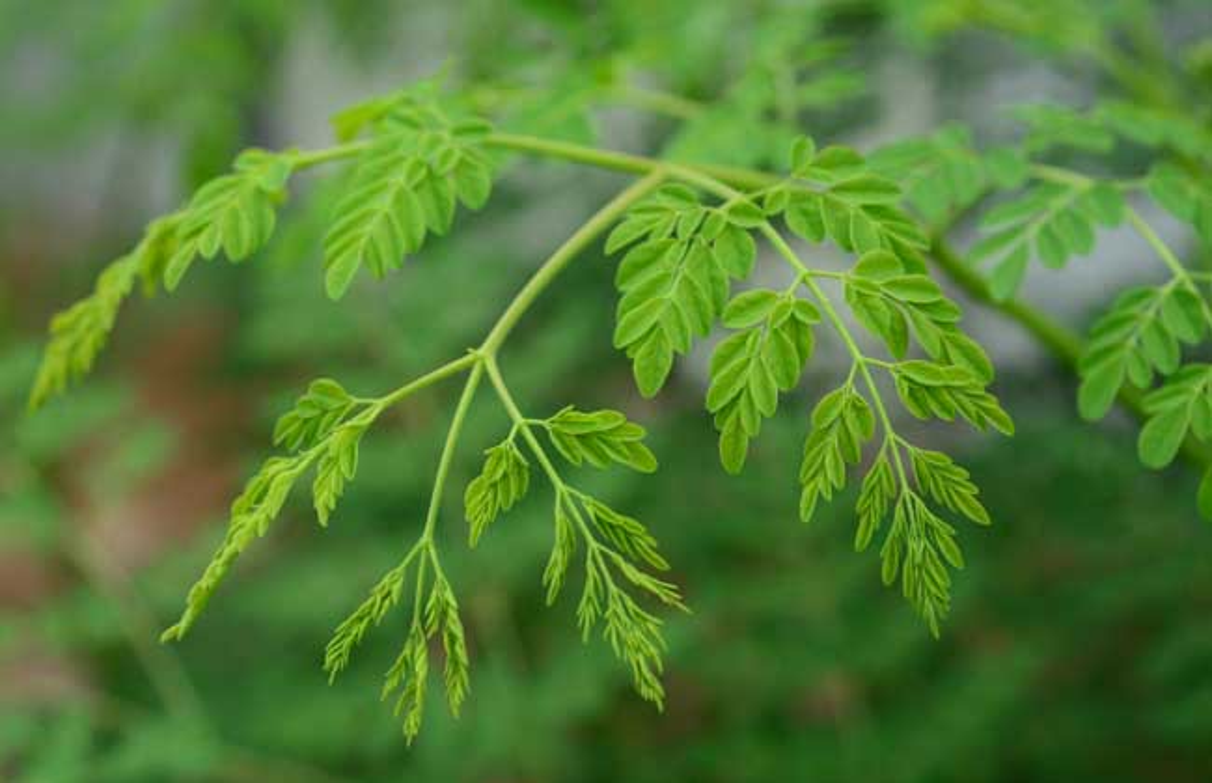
Query: Work out how far the surface at (567, 425) is from the camera's viewpoint. (in inches) Tell me briefly.
Result: Roughly 13.1 inches.
Query: depth of the plant sprig seen at (651, 332)
(in inches) Tell me briefly.
Result: Roughly 12.9 inches from the viewpoint.
Query: How far away from the viewer does the surface at (823, 179) sit? (in inches) Answer in a sentence.
Result: I'd estimate 13.7 inches.
Query: From where this photo was taken, how far away is the surface at (1162, 312)? (in inches) Tell me briefly.
Result: Around 14.1 inches.
Query: Any idea how far the surface at (1162, 312) is from the plant sprig seen at (651, 332)? (in inches) Tell me briefly.
Result: About 3.9 inches apart.
Query: What depth does the camera see the surface at (884, 276) at? (in inches) Tell me briefly.
Result: Around 13.0 inches.
